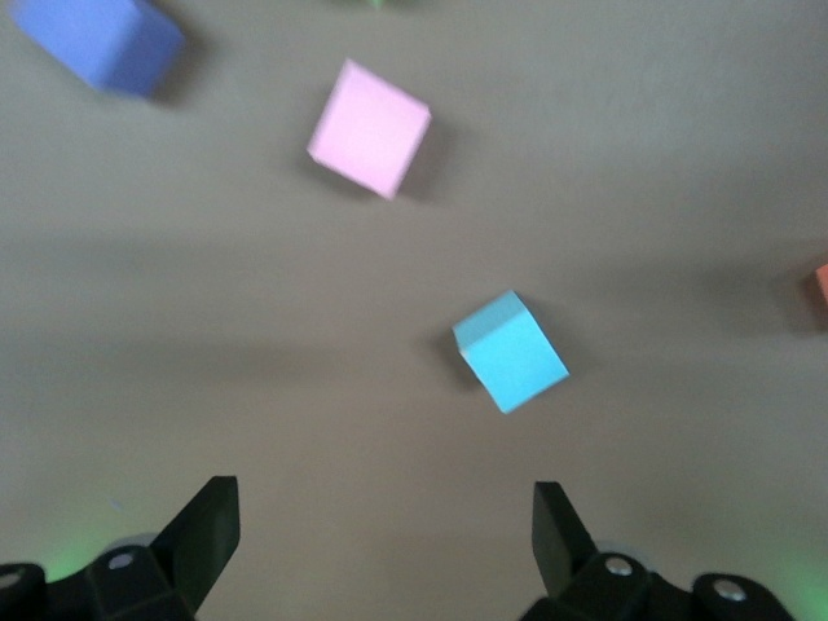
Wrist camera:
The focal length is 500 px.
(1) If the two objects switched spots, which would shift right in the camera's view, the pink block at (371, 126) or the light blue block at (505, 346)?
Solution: the pink block
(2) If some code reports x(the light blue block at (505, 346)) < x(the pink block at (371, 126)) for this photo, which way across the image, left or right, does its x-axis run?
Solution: left
